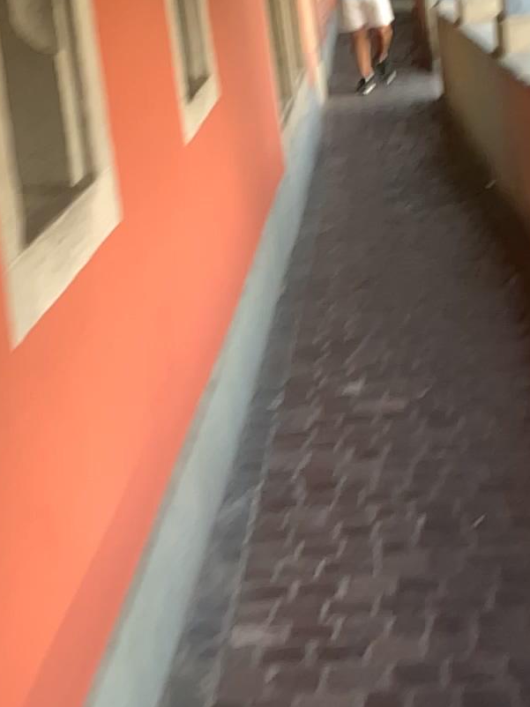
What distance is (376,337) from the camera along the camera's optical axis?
4.84 m

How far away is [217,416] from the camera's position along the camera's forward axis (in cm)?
392

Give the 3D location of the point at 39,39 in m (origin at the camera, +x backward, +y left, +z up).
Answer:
(-2.62, 0.42, 0.59)

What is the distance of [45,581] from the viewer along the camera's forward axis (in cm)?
218

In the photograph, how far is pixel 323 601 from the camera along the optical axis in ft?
10.1

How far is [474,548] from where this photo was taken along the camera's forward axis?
3.23 metres

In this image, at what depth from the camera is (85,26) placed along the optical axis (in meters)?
2.73

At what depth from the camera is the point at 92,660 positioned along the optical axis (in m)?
2.37

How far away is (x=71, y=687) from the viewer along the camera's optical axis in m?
2.25

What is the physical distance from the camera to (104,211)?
9.13ft
